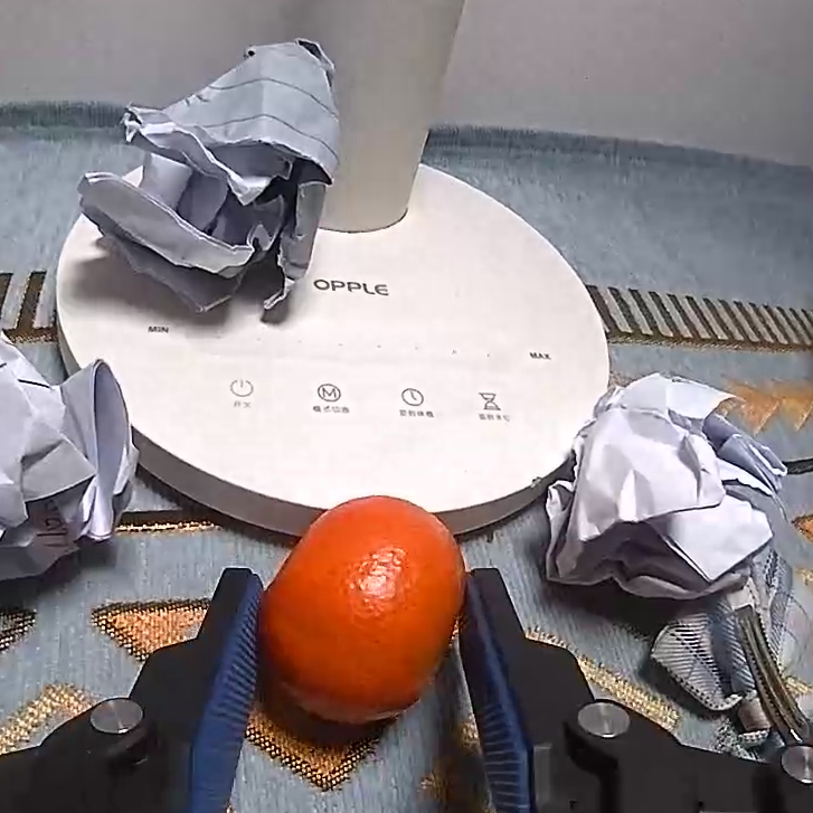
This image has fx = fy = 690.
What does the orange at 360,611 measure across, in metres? It measures about 0.031 m.
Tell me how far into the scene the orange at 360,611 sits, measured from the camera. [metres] That's 0.103 m.
